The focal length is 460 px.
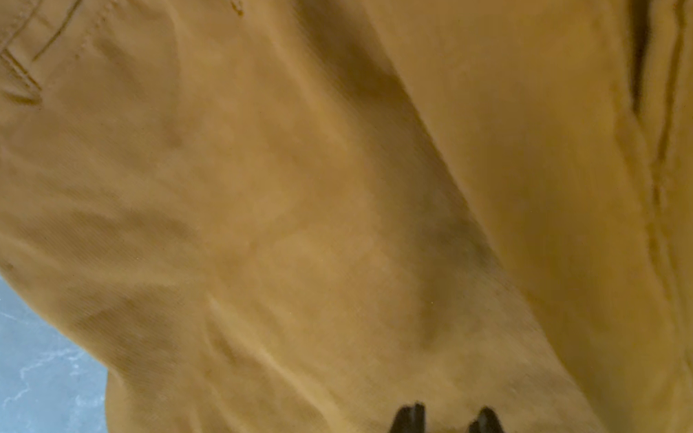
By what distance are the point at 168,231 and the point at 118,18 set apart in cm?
5.3

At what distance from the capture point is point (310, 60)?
9.8 cm

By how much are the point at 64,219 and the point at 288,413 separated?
0.08 m

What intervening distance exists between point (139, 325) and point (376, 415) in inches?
2.97

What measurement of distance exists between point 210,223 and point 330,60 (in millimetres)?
59

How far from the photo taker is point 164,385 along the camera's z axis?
16.1 cm

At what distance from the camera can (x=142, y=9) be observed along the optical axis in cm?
11.8

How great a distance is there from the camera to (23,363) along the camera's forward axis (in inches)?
8.89

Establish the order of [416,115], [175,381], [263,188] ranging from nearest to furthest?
[416,115], [263,188], [175,381]

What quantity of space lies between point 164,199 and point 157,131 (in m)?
0.02

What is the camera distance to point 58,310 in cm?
15.4

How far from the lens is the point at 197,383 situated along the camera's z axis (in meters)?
0.16

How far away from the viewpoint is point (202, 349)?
6.01 inches

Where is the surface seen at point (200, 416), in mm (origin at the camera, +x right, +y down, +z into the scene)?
(-42, 56, 159)

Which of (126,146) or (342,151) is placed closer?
(342,151)

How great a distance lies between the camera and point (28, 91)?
5.39 inches

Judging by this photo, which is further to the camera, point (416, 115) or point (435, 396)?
point (435, 396)

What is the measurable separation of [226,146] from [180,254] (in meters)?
0.04

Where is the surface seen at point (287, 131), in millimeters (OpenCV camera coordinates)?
(-12, -19, 109)

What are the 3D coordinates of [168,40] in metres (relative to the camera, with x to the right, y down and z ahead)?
(-0.041, -0.040, 0.119)

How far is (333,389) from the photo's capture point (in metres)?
0.13

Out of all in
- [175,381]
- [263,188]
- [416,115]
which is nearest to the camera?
[416,115]

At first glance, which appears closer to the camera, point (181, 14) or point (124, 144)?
point (181, 14)
